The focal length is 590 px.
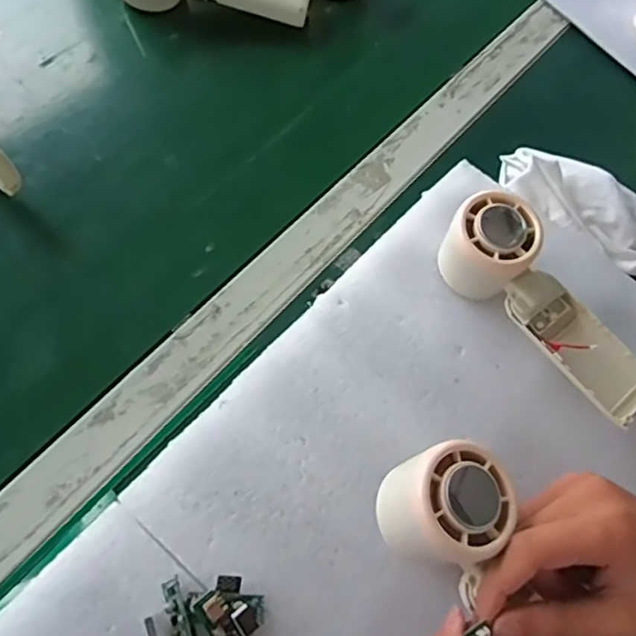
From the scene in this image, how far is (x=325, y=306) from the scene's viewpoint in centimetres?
38.2

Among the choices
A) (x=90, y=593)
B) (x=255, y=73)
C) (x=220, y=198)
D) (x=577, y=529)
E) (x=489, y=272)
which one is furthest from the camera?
(x=255, y=73)

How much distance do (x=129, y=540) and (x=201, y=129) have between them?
1.000 ft

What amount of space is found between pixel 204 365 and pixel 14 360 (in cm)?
12.0

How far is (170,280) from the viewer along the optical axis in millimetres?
426

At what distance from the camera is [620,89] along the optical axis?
52.2 cm

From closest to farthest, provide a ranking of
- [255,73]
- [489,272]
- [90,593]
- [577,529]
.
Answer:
[577,529] → [90,593] → [489,272] → [255,73]

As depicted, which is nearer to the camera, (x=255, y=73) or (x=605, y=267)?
(x=605, y=267)

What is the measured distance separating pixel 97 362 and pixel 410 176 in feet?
0.868

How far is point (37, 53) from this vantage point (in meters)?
0.501

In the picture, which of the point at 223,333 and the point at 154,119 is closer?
the point at 223,333

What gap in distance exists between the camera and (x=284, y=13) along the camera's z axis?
507 mm

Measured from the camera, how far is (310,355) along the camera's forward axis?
36.8 centimetres

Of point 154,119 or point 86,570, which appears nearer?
point 86,570

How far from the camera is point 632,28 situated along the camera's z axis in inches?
21.20

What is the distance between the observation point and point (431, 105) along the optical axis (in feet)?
1.618

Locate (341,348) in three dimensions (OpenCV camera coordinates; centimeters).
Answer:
(1.5, 1.9, 37.1)

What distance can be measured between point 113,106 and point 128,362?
0.698 ft

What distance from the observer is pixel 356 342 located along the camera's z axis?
374mm

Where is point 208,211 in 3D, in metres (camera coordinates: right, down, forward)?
(-0.080, -0.079, 0.443)

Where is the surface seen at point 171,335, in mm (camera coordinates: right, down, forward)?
(-97, 11, 406)

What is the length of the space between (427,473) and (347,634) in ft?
0.326

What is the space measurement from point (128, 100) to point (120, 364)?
0.718 ft
